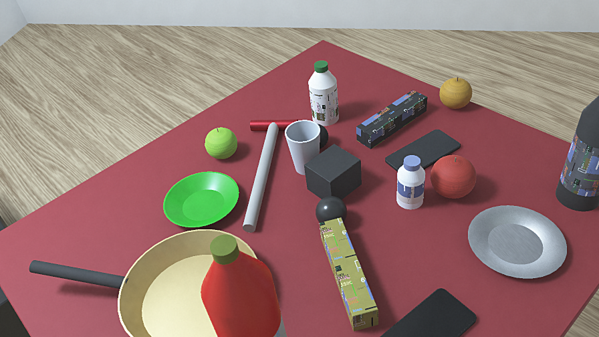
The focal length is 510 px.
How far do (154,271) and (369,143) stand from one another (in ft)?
1.682

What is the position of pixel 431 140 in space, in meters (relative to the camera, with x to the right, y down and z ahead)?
(0.285, -0.060, 1.109)

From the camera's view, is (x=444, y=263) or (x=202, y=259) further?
(x=202, y=259)

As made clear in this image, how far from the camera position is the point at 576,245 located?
0.886 meters

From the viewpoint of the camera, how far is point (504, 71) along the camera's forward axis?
2.736 meters

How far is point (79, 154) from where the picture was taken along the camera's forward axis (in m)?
2.603

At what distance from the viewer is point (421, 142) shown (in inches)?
43.68

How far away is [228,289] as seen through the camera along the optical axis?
0.580 m

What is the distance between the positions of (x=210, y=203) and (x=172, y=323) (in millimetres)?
270

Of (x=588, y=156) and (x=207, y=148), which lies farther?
(x=207, y=148)

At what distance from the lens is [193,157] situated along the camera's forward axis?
3.827 ft

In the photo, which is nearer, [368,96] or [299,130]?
[299,130]

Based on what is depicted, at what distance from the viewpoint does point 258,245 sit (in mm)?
961

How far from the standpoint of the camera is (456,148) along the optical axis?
1.085 metres

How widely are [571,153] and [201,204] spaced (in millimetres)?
696

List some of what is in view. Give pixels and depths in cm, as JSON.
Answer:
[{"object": "plate", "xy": [517, 241], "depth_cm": 90.0}, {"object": "cup", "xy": [305, 148], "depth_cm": 102.2}, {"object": "box", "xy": [333, 173], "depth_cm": 98.0}]

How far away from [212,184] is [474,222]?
526 millimetres

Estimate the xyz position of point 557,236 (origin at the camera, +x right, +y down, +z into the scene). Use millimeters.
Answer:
(446, 117, 888)
